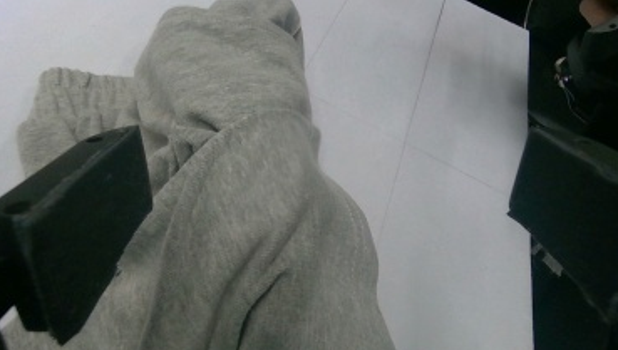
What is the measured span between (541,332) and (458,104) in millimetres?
182

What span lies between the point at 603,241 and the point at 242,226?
0.093 meters

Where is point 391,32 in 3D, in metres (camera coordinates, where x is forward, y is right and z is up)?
(0.340, 0.077, 0.134)

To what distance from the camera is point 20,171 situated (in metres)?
0.181

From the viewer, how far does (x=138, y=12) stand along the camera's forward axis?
0.260 metres

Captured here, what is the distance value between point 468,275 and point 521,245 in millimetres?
57

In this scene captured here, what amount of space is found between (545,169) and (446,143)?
21.2 centimetres

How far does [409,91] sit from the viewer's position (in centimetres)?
30.3

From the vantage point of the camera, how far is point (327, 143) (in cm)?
24.8

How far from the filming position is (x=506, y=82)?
13.80 inches

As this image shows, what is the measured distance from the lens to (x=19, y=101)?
0.200 m

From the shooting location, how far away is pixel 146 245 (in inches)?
5.05

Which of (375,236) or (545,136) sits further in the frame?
(375,236)

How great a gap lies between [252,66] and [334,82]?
0.127m

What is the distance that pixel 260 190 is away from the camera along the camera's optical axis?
12.6cm

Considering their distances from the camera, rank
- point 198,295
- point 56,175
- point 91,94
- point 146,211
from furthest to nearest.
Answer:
point 91,94, point 198,295, point 146,211, point 56,175

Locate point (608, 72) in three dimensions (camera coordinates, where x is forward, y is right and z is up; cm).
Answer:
(28.1, 23.3, 8.0)

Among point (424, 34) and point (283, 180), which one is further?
point (424, 34)

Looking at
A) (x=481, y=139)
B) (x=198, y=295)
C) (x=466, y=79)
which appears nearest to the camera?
(x=198, y=295)

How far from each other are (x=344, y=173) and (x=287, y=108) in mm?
92

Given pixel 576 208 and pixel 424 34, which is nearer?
pixel 576 208

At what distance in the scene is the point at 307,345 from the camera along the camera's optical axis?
0.123 meters

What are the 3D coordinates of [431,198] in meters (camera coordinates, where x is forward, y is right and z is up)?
(0.250, 0.084, -0.016)
